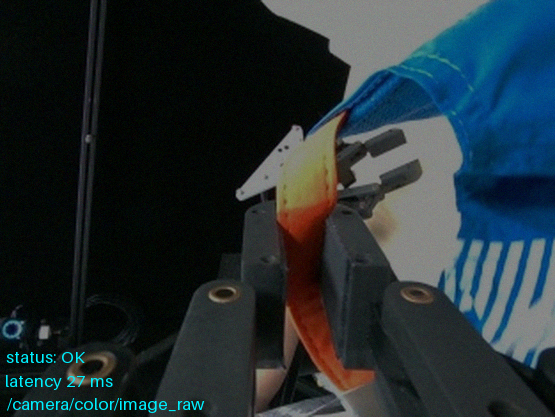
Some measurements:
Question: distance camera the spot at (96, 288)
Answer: ~1161 millimetres

